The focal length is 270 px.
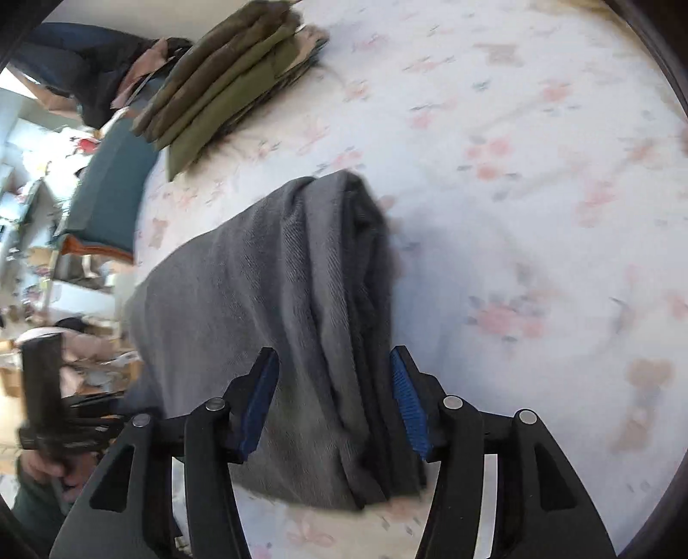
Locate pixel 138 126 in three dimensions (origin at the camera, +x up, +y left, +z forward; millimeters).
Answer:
(246, 301, 270)

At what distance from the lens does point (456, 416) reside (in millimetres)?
67

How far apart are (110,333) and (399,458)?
2.335m

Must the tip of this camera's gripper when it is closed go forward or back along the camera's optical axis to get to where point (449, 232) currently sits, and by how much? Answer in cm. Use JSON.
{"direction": "forward", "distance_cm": 3.3}

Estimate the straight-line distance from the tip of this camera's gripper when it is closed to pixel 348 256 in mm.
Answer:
51

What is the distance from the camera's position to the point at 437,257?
0.163 m

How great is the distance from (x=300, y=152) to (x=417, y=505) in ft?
1.105

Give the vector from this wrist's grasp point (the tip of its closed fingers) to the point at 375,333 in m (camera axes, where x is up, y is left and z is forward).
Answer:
(0.010, -0.022, 0.013)

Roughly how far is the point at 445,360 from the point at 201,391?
0.169 m

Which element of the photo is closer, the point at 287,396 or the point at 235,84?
the point at 287,396

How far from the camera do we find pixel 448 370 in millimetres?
143

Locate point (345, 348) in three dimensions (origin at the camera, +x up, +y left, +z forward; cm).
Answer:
(-2.8, -0.5, 11.7)

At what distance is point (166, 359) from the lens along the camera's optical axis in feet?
0.639

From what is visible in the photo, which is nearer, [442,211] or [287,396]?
[287,396]

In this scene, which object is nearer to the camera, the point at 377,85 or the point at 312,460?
the point at 312,460

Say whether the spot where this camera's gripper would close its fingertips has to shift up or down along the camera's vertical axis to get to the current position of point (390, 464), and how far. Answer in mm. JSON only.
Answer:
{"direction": "down", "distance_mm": 65}

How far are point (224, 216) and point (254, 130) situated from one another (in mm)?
137

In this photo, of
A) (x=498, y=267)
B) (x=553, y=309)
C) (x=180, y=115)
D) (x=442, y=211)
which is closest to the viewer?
(x=553, y=309)

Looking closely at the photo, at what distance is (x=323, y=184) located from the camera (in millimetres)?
137

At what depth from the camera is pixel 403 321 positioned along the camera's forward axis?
0.163 meters

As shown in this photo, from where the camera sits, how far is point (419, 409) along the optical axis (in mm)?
76

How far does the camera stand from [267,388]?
0.318 ft

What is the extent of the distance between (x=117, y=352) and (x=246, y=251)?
5.425 feet

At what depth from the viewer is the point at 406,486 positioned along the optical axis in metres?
0.121

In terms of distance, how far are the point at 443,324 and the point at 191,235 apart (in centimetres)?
35.5

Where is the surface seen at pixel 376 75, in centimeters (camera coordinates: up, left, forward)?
(23.6, -4.8, 22.6)

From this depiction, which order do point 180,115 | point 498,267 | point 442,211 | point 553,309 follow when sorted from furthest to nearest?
point 180,115, point 442,211, point 498,267, point 553,309
